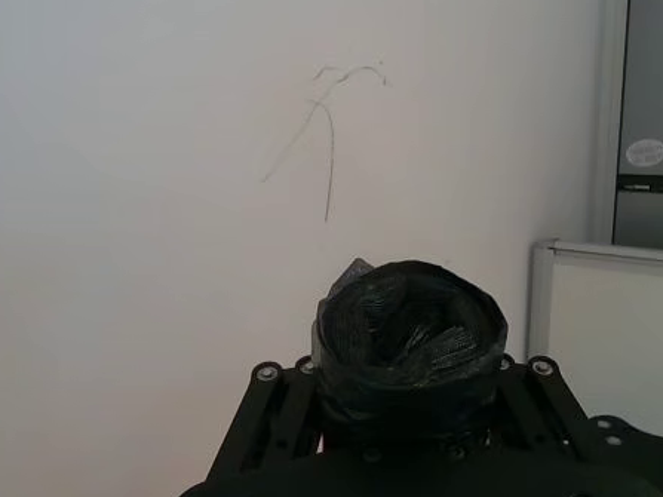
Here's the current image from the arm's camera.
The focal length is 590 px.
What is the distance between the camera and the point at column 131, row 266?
0.401 m
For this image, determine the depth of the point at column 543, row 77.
0.784 m
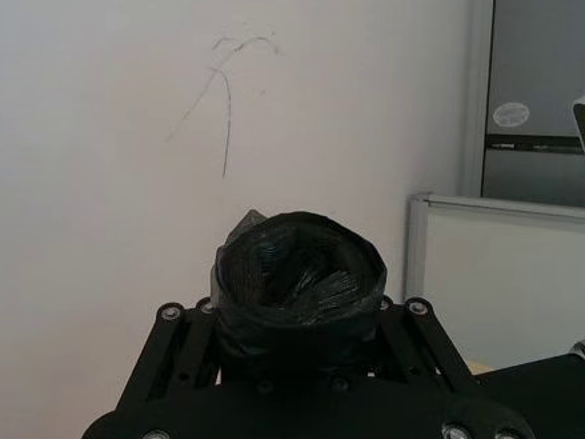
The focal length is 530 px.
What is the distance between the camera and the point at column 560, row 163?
0.951 m
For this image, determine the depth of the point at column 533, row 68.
0.945 m
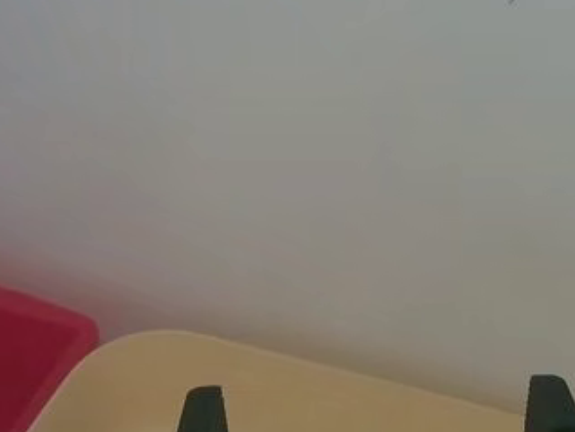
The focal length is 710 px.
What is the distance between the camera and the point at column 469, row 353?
0.381 m
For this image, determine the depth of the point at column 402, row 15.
0.300 m
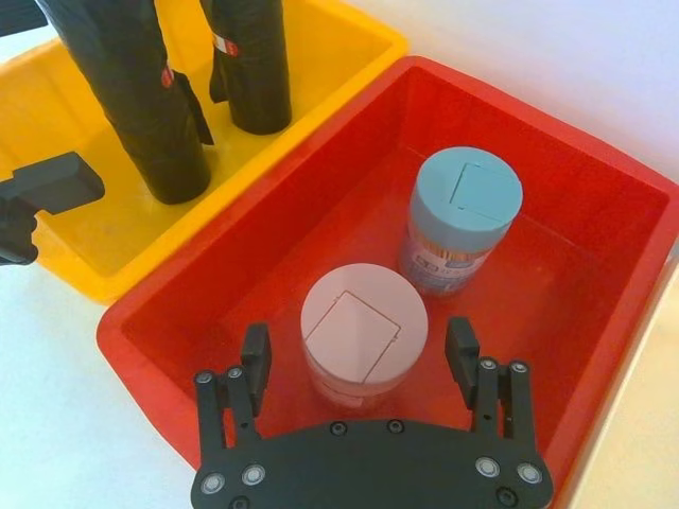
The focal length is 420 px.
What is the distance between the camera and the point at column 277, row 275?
0.257 m
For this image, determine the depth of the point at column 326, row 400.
0.223 m
